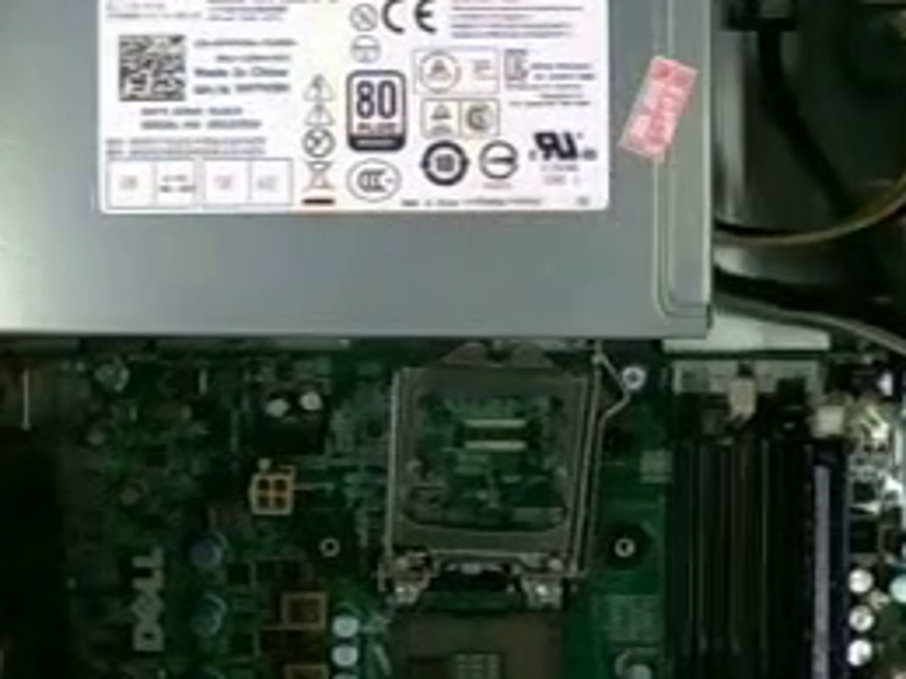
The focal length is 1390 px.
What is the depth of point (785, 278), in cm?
36.2
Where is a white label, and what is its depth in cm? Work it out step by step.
Position in the image: (281, 71)
Edges: (103, 73), (606, 73)
Span in the image = 606 - 103 = 503 px
Actual span ≈ 7.7 cm
Depth = focal length · actual span / span in the image = 1390 · 7.7 / 503 = 21.3 cm
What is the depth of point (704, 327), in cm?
21.2
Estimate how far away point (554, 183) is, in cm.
21.1
